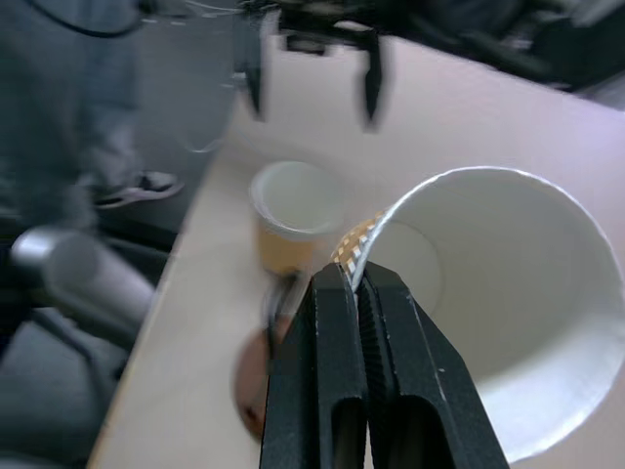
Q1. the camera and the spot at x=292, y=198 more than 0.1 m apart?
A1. yes

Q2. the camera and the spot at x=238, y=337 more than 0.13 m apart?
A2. yes

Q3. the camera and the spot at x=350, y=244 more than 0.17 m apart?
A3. no

